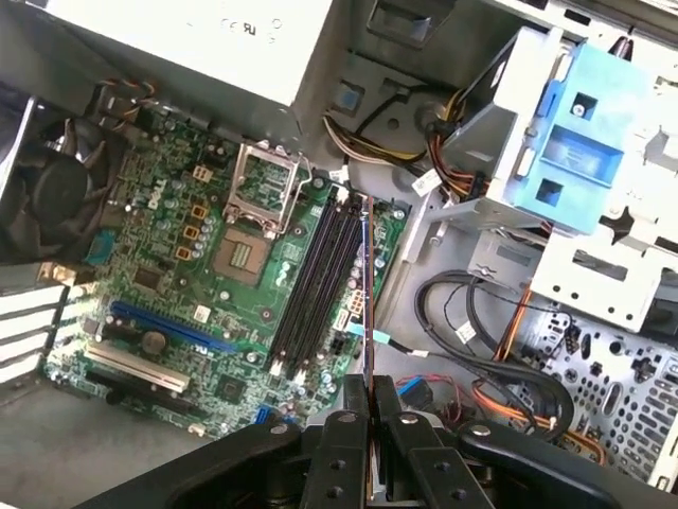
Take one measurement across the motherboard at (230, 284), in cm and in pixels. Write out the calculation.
Actual span: about 24.9 cm
Opposite edges: (176, 425), (281, 152)
Span in the image = sqrt((281 - 176)^2 + (425 - 152)^2) = 292 px
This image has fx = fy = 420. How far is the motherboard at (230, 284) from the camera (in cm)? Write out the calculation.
Distance = focal length * actual span / span in the image = 420 * 24.9 / 292 = 35.8 cm
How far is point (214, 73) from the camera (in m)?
0.206
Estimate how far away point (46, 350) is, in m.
0.354
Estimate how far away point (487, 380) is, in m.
0.340
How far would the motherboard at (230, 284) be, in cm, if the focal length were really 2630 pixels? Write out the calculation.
Distance = focal length * actual span / span in the image = 2630 * 24.9 / 292 = 224.3 cm
